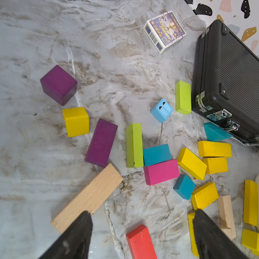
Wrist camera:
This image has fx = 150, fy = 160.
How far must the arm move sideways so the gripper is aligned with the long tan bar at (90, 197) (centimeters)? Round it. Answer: 7 cm left
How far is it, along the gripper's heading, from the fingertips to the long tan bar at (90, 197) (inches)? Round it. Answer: 3 in
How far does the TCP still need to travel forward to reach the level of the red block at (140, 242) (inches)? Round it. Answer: 2 in
